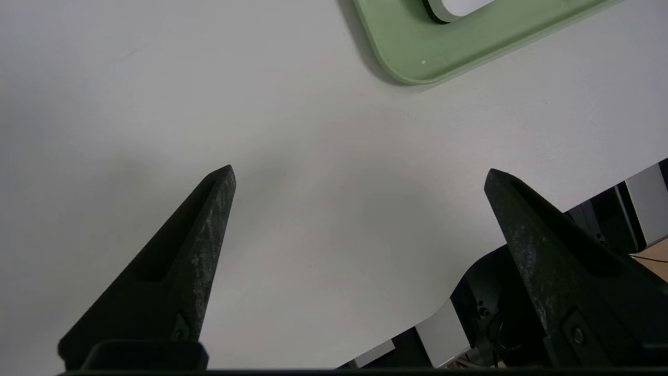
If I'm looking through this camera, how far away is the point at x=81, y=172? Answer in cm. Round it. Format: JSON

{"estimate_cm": 21}

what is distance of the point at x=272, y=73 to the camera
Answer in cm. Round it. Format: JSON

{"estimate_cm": 23}

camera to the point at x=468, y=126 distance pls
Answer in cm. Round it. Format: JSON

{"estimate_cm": 26}

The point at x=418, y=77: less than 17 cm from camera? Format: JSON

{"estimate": false}

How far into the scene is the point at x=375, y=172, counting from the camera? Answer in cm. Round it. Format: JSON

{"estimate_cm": 25}

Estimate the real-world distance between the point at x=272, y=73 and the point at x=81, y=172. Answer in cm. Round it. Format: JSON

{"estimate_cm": 14}

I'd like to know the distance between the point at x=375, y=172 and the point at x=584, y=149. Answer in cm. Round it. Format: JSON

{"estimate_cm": 18}

